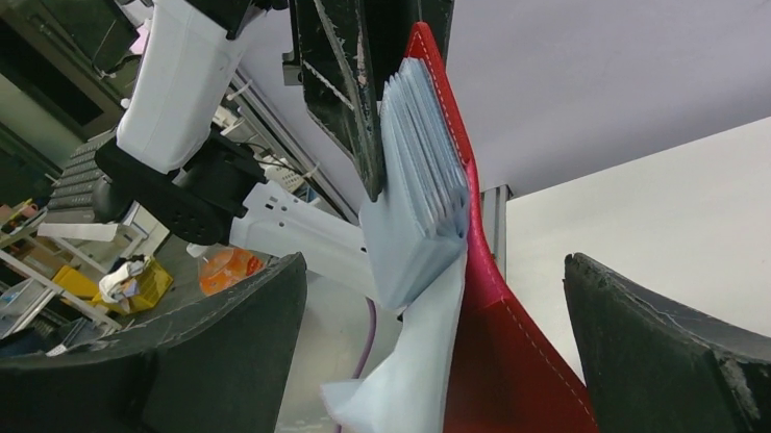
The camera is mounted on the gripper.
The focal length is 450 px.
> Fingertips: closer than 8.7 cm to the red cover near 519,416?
Yes.
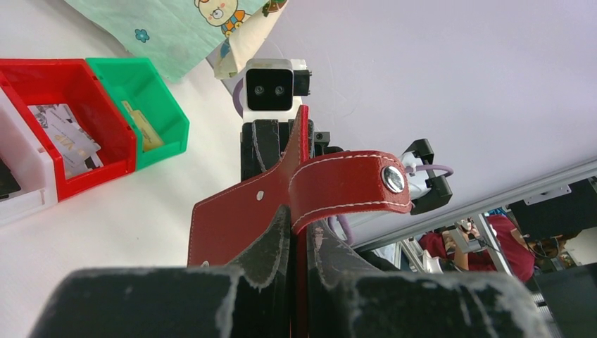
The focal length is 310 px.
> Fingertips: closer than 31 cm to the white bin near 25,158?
No.
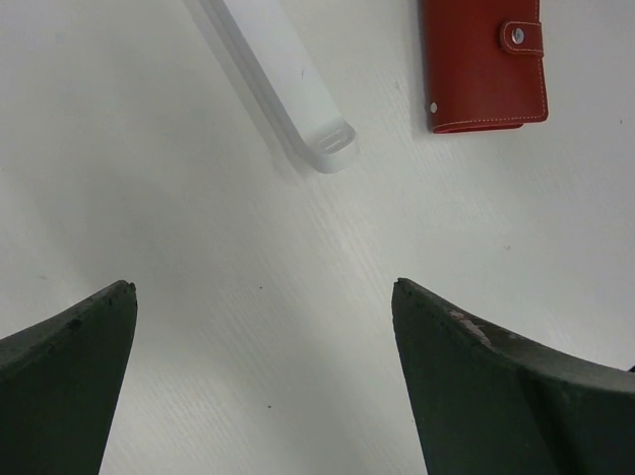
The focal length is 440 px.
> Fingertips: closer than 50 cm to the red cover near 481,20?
Yes.
